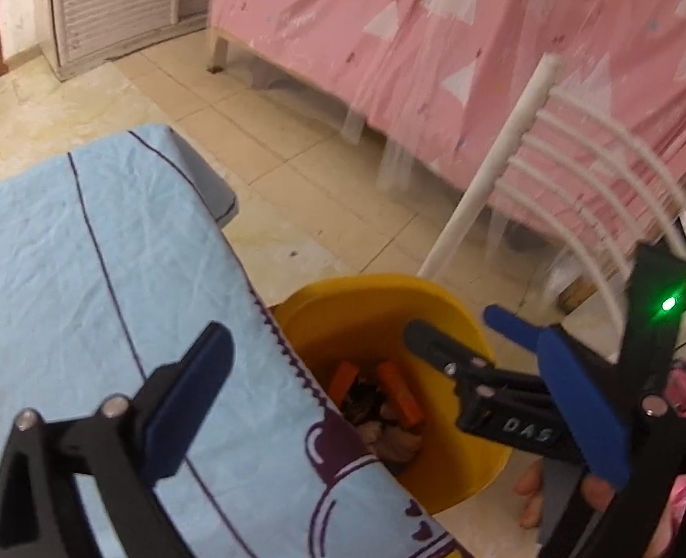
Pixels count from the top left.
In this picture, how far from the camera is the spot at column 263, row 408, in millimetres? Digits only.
171
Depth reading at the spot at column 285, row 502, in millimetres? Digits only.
146
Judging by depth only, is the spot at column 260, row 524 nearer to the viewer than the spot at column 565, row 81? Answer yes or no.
Yes.
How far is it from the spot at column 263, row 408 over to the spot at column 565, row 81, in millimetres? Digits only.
1220
